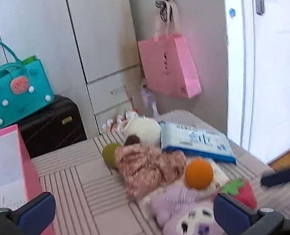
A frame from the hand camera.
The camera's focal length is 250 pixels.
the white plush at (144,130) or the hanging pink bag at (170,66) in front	white plush
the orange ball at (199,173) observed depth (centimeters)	33.2
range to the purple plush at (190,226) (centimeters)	26.4
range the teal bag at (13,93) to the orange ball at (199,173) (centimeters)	82.8
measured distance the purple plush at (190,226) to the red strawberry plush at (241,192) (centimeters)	8.5
